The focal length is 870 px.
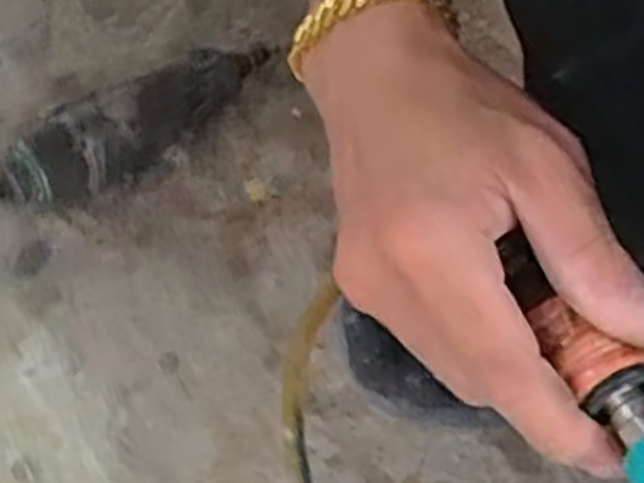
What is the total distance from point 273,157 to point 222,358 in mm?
145

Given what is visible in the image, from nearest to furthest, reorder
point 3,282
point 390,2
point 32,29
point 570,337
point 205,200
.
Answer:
point 570,337, point 390,2, point 3,282, point 205,200, point 32,29

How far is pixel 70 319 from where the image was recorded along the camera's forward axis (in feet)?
1.537

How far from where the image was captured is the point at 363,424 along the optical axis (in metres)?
0.471

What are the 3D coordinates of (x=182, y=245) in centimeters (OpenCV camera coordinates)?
(-8.4, 0.3, 51.0)

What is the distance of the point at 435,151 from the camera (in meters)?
0.244

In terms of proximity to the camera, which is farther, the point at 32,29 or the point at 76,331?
the point at 32,29

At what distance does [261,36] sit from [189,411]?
0.293 m

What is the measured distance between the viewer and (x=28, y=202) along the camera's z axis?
0.488 meters

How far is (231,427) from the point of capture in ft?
1.484

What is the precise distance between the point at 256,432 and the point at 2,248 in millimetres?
180

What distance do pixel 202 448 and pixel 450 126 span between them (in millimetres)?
256

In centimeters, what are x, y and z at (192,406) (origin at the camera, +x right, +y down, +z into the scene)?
(-6.9, 8.7, 45.5)

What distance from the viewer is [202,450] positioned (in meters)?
0.442

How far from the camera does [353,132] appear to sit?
0.882ft

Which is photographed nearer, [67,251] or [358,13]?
[358,13]

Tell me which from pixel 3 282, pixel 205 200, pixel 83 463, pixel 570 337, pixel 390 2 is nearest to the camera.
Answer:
pixel 570 337

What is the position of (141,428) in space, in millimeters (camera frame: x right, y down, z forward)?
(-94, 97, 442)

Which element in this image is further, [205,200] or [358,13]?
[205,200]

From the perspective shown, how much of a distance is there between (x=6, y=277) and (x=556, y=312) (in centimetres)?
33.0

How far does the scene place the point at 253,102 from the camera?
573 millimetres

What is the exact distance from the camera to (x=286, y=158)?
0.558 m

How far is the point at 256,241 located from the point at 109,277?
0.299 feet
